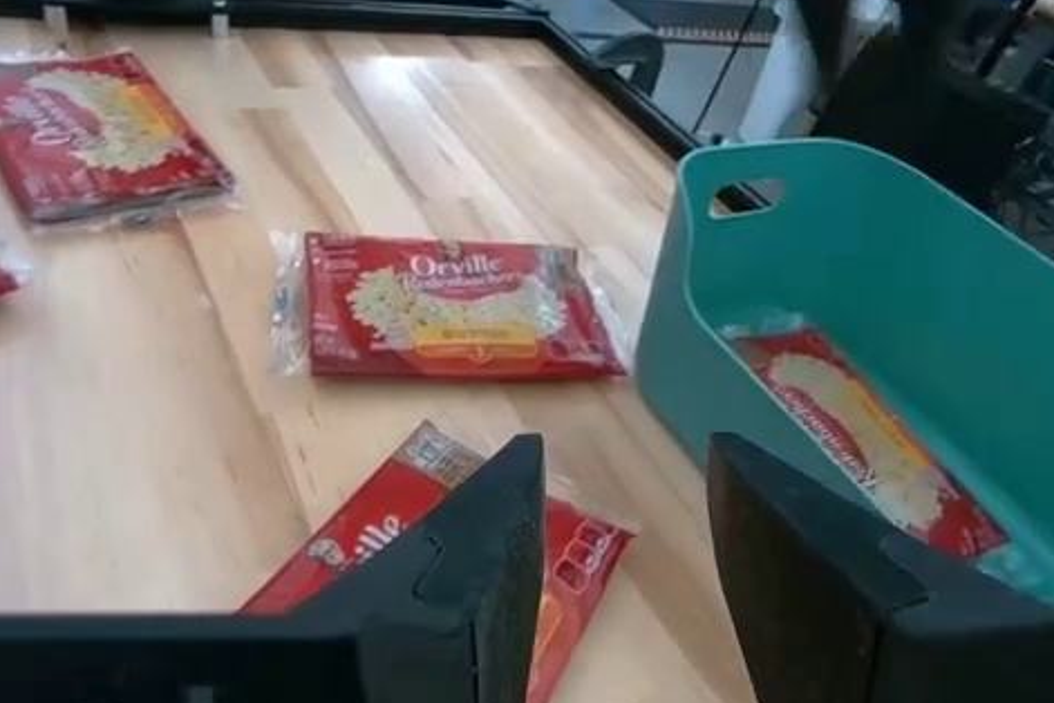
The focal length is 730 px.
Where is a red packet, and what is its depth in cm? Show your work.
Pixel: (797, 361)
Edge pixels: (773, 337), (973, 554)
Size in pixels = √((973 − 773)² + (554 − 337)²) = 295 px
True size ≈ 15.4 cm
Depth = focal length × true size ÷ size in pixels = 730 × 15.4 ÷ 295 = 38.1 cm
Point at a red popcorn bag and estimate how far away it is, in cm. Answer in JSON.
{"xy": [101, 153], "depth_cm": 39.4}
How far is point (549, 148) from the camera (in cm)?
57.6
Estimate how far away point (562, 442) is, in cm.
35.4
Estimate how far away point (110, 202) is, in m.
0.375
